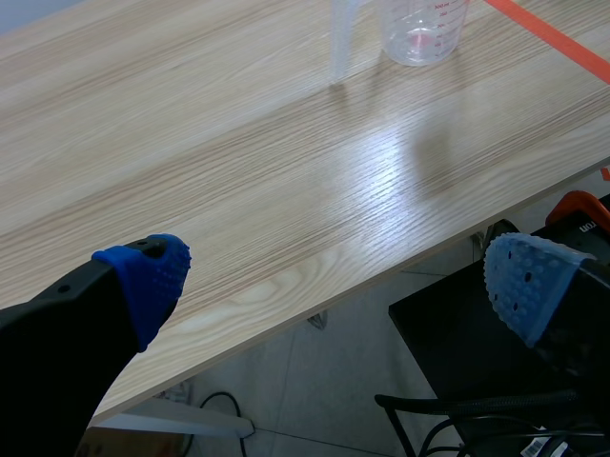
<question>Depth estimate for the point at (318, 129), please.</question>
<answer>Maybe 0.349 m.</answer>
<question>Depth estimate for the point at (29, 121), please.</question>
<answer>Maybe 0.431 m.</answer>
<question>Depth estimate for the point at (116, 58), please.</question>
<answer>Maybe 0.465 m.</answer>
<question>Depth estimate for the point at (202, 327), please.</question>
<answer>Maybe 0.273 m.</answer>
